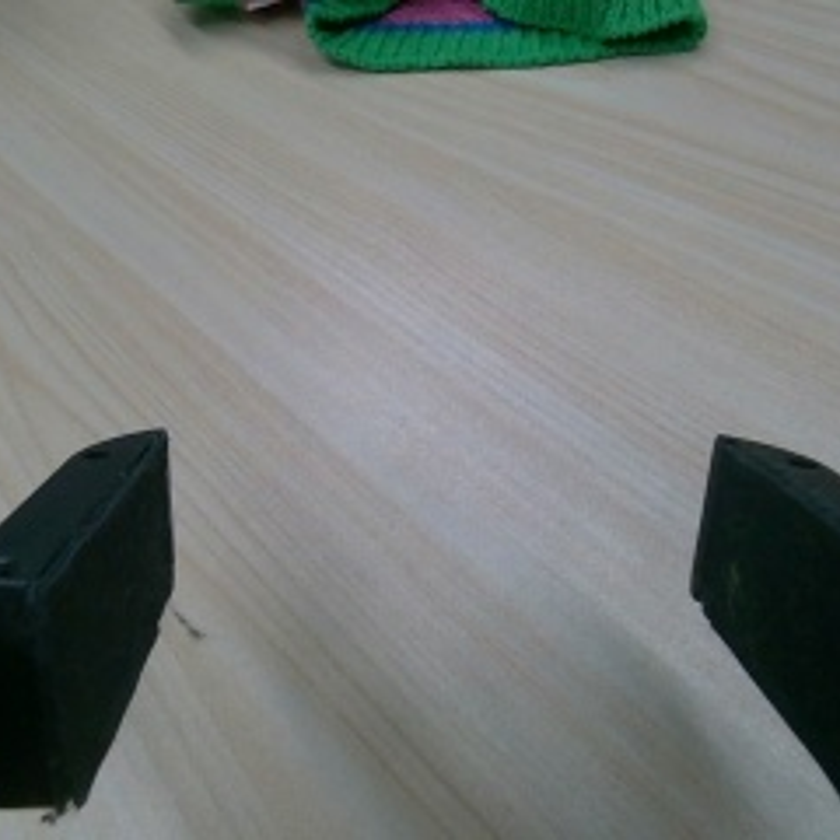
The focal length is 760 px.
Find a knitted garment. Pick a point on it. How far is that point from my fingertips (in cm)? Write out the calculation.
Where the fingertips would meet: pixel (419, 478), depth ≈ 11.2 cm
Knitted garment: pixel (547, 43), depth ≈ 21.4 cm
Ahead = object depth - fingertip depth = 21.4 - 11.2 = 10.2 cm
Right of the fingertips ≈ 4.5 cm
Down from the fingertips ≈ -11.6 cm
Straight-line distance = √(ahead² + right² + down²) = √(10.2² + 4.5² + (-11.6)²) = 16.1 cm
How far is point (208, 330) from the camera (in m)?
0.18
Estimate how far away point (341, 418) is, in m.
0.16
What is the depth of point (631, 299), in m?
0.16
